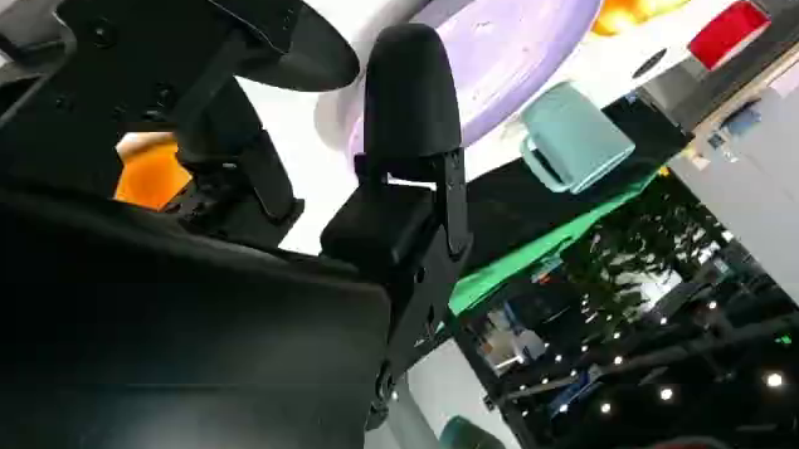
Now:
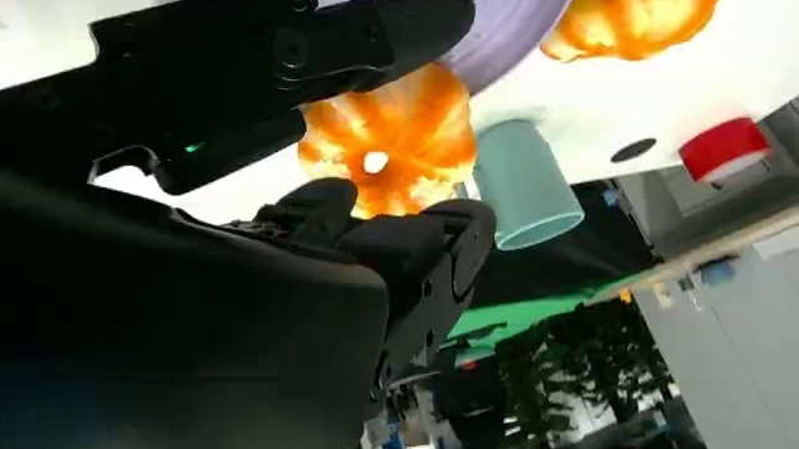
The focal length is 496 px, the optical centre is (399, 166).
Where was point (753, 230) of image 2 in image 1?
[766, 74]
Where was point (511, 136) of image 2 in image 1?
[556, 102]
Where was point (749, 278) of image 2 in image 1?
[773, 116]
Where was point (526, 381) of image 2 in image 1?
[591, 273]
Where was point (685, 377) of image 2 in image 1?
[737, 225]
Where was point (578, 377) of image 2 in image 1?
[636, 254]
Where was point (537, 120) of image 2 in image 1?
[571, 79]
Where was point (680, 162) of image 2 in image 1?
[689, 55]
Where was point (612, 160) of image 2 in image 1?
[633, 77]
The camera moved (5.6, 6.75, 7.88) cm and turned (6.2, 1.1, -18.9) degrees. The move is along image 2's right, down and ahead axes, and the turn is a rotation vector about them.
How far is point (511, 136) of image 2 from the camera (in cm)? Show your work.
Same point in image 1: (556, 102)
Lens distortion: small
Without the rotation = (556, 102) rotated by (-6.2, -1.1, 18.9) degrees = (549, 207)
Shift in y = 207 - 136 = 71 px
Pixels from centre = 207 - 166 = 41 px
Depth = (focal length * move down - pixels from centre * move ahead) / shift = (496 * 6.75 - 41 * 7.88) / 71 = (3348 - 323.08) / 71 = 3024.92 / 71 = 42.6 cm
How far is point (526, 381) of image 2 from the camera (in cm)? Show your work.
Same point in image 1: (591, 273)
Lens distortion: small
Without the rotation = (591, 273) rotated by (-6.2, -1.1, 18.9) degrees = (532, 386)
Shift in x = 532 - 526 = 6 px, too small to triangulate
Depth by eye ≈ 391.8 cm
